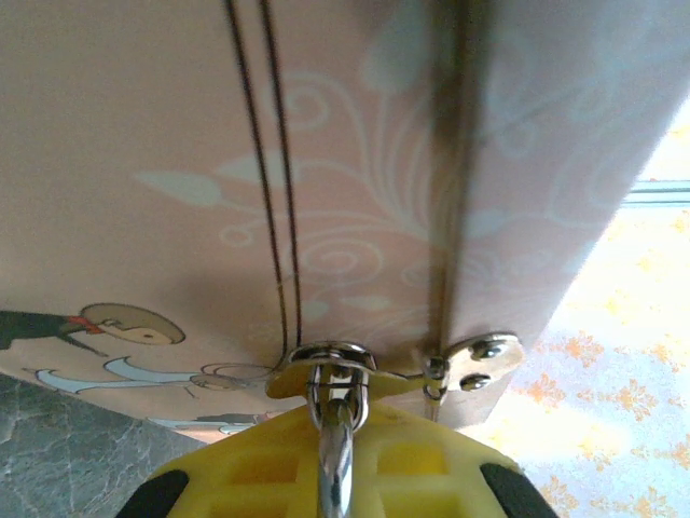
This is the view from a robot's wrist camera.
What distance is there between the spot at <404, 364> and the spot at <682, 152>? Answer in a sentence. A string stretched from the spot at <404, 364> to the spot at <682, 152> would measure 78.4 cm.
Estimate how far from the lens the spot at <465, 459> is. Answer in a sentence. From the viewpoint of this photo, the spot at <465, 459> is 6.4 cm away.
is the spot at <622, 284> closer than 120 cm to the camera
(Y/N) Y
What depth does the camera see the spot at <404, 464> at? Answer in a sentence. The range from the camera to the spot at <404, 464> is 7.0 cm.
Quick one: depth of the spot at <404, 364>? Answer in a sentence. The spot at <404, 364> lies at roughly 7.3 cm from the camera.
How far apart, point to point, are the spot at <592, 289> and the spot at <596, 353>? Answer in a sentence. Taking depth into account, the spot at <592, 289> and the spot at <596, 353> are 10.4 cm apart.
